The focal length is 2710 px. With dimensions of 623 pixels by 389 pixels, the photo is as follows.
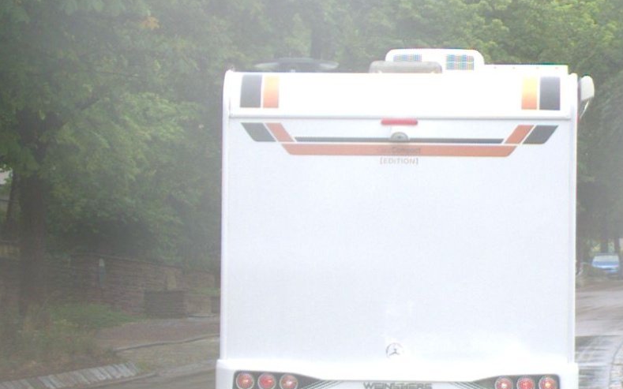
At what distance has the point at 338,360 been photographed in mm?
16359

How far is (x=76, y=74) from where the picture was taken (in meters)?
35.1

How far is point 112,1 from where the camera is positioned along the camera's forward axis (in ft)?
90.3

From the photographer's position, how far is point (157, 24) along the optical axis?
110 feet

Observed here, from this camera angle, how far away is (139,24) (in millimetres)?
33072

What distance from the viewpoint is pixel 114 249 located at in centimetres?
6399

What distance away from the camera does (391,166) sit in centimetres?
1636
